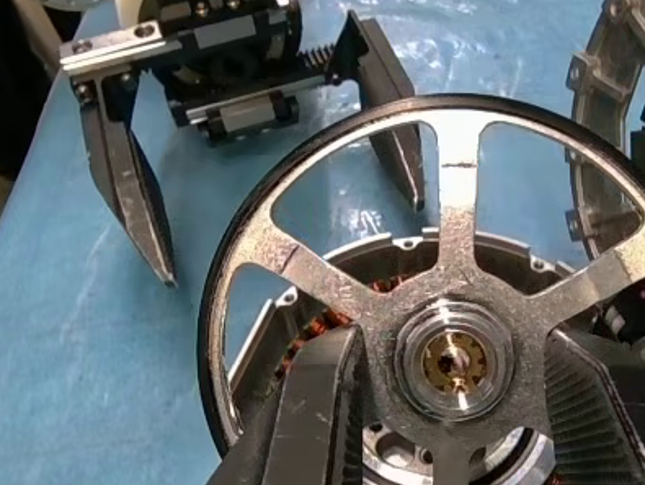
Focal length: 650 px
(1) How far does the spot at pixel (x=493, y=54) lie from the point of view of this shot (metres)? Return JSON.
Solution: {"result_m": 0.289}
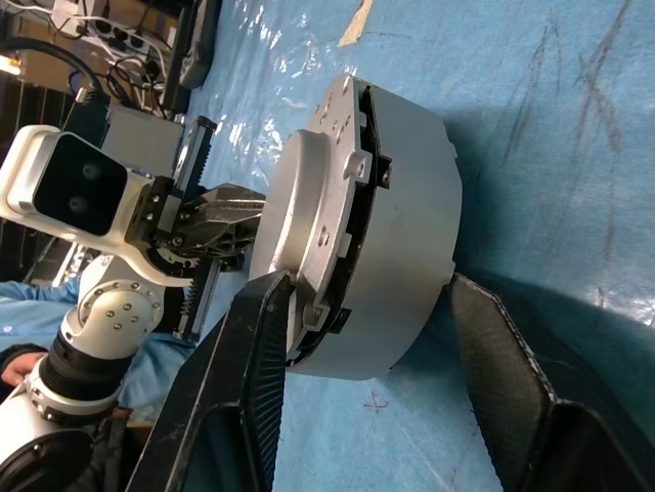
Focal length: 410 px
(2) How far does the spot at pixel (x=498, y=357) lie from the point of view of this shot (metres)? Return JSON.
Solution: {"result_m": 0.073}
